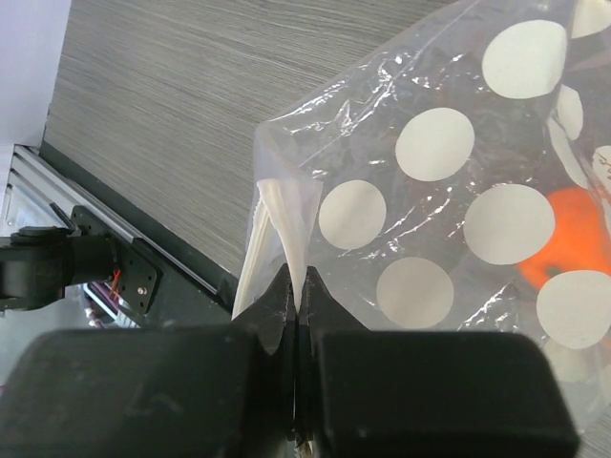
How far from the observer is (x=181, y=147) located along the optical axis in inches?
17.55

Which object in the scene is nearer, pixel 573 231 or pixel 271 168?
pixel 573 231

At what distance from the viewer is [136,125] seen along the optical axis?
0.484 meters

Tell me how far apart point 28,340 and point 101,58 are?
0.500 metres

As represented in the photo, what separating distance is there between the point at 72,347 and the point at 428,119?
0.288 metres

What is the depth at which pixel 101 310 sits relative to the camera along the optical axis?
54.0cm

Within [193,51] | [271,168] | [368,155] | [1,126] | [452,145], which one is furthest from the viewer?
[1,126]

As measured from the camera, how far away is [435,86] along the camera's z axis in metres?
0.294

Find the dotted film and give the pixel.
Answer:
(430, 219)

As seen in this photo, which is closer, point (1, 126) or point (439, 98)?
point (439, 98)

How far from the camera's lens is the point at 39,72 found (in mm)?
607

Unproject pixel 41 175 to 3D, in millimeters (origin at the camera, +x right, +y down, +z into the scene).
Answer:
(-430, -87, 599)

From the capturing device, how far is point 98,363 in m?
0.033

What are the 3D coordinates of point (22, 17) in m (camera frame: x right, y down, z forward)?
(-0.427, -0.317, 0.557)

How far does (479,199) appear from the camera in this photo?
0.276 metres

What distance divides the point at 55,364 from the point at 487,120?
304 millimetres

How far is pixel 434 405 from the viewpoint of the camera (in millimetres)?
31

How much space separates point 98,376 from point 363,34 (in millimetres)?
356
